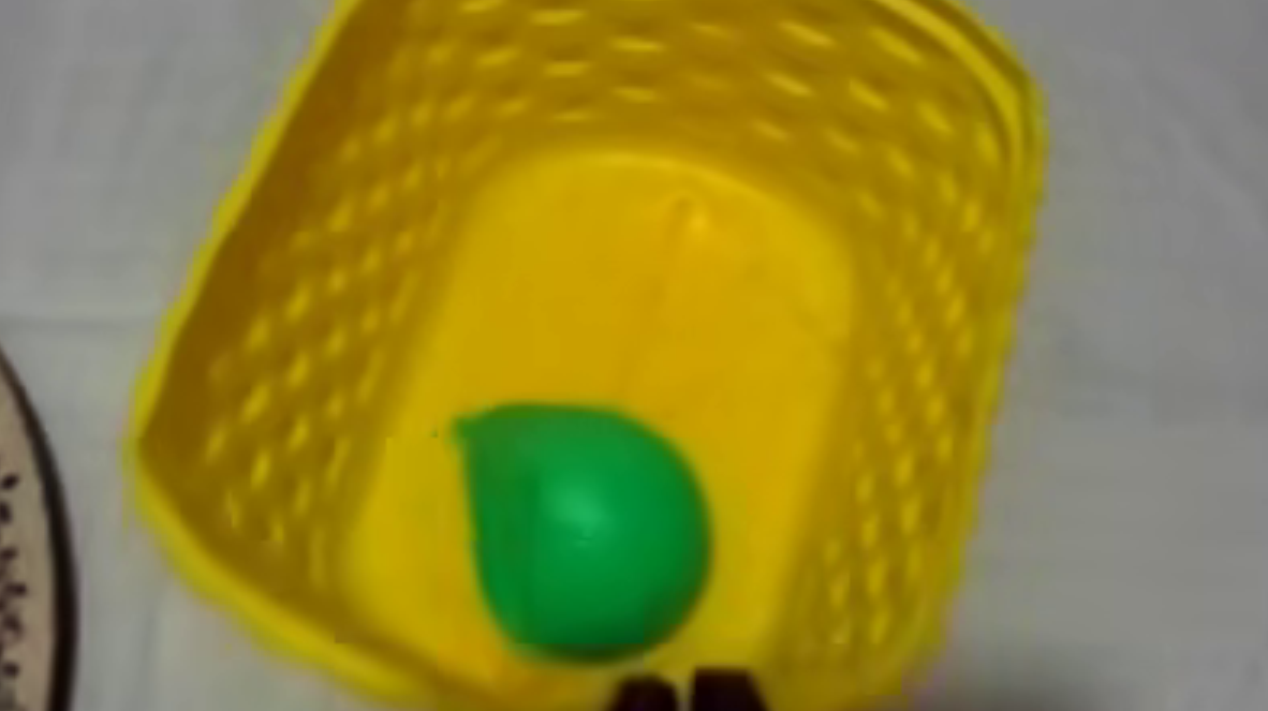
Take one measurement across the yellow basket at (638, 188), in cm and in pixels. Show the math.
Actual size ≈ 17.9 cm
Opposite edges: (221, 218), (989, 420)
Size in the image = √((989 - 221)² + (420 - 218)²) = 794 px
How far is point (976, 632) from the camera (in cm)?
35.3
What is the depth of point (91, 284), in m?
0.374
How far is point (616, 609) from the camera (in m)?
0.325
